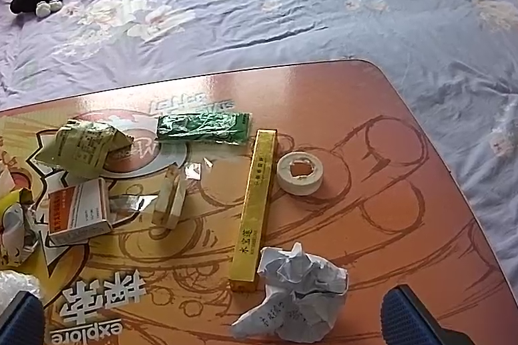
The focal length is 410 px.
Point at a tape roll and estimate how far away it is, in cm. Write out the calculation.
Position in the image: (300, 171)
Endpoints: (276, 173), (324, 173)
Size in pixels = 324 - 276 = 48 px
True size ≈ 4.0 cm
Depth = focal length × true size / size in pixels = 410 × 4.0 / 48 = 34.2 cm
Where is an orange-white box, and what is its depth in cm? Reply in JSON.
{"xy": [79, 215], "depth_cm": 31.7}
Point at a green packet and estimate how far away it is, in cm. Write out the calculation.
Position in the image: (204, 126)
Endpoints: (157, 126), (250, 129)
Size in pixels = √((250 - 157)² + (129 - 126)²) = 93 px
True size ≈ 9.0 cm
Depth = focal length × true size / size in pixels = 410 × 9.0 / 93 = 39.7 cm
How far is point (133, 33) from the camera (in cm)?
106.9
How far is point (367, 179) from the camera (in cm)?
33.7
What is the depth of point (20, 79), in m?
0.997
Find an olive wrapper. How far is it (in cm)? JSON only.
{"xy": [79, 144], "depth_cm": 33.7}
